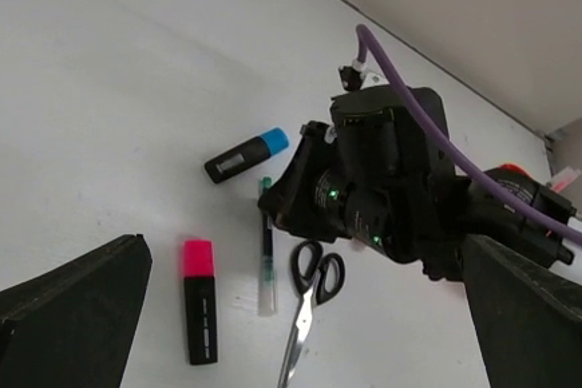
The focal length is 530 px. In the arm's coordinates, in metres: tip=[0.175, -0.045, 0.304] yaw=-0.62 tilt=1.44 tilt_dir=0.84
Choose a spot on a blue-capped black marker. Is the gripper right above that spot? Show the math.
Blue-capped black marker: at (265, 146)
Spot straight below the gripper: (49, 384)
Gap right in the picture: about 0.150 m
Gap up in the picture: about 0.247 m
Picture right, in the arm's axes = (cos(yaw), sin(yaw)) = (cos(-0.62), sin(-0.62)) = (0.814, -0.581)
Picture up, in the arm's axes = (-sin(yaw), cos(yaw)) = (0.581, 0.814)
Move = gap right * picture right + gap up * picture up = 0.150 * (0.814, -0.581) + 0.247 * (0.581, 0.814) = (0.266, 0.114) m
Target = tip + move = (0.175, -0.045) + (0.266, 0.114) = (0.441, 0.069) m
Distance to move = sqrt(0.266^2 + 0.114^2) = 0.289 m
Lined up (within 0.02 m)? 0.289 >= 0.02, so no
